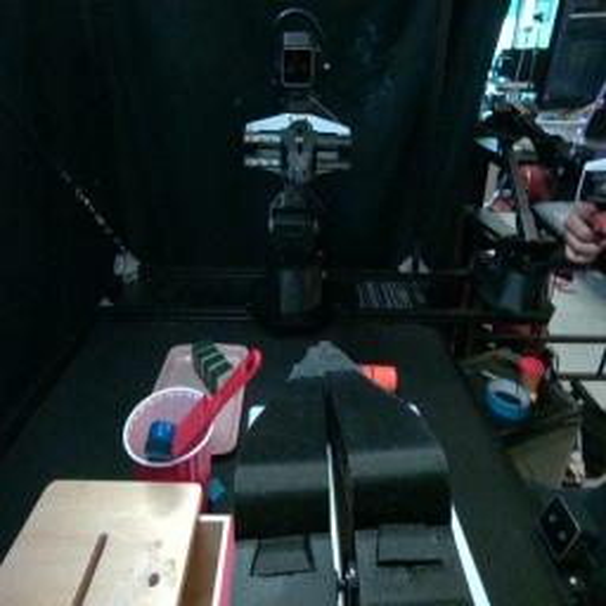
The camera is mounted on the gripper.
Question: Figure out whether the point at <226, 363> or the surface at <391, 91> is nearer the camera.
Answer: the point at <226, 363>

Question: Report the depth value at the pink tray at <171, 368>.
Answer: around 662 millimetres

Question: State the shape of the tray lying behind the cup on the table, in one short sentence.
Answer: The tray is rectangular with rounded corners.

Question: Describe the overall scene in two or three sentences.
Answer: A black gripper reaches over a dark tabletop that holds a wooden box, a cup with items in it and a tray. Another robot arm stands at the far side of the table in front of black curtains. On the right, a person's hand and more equipment are visible beyond the table.

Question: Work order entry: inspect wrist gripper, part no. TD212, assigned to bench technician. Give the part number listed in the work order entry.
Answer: TD212

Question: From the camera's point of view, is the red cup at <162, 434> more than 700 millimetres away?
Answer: no

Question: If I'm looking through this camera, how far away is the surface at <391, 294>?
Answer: around 878 millimetres

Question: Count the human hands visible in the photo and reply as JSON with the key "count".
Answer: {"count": 1}

